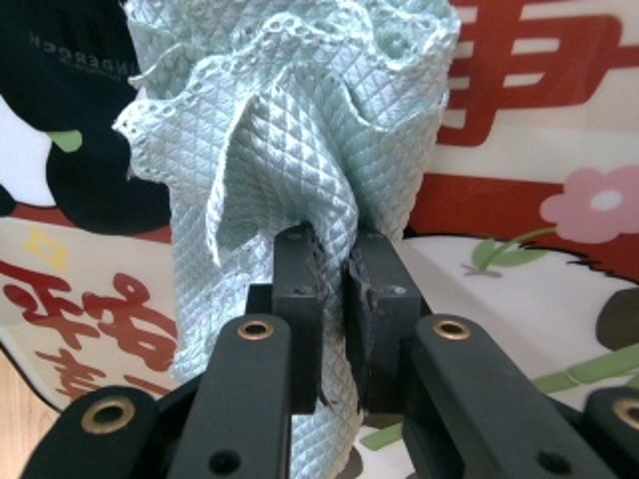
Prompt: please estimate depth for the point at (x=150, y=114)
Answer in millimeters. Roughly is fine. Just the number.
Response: 83

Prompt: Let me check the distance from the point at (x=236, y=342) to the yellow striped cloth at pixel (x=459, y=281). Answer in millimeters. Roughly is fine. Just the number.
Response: Yellow striped cloth not visible

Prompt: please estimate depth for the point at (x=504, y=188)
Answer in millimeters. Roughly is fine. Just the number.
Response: 90

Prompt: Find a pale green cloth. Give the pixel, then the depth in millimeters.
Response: (x=290, y=128), 83 mm

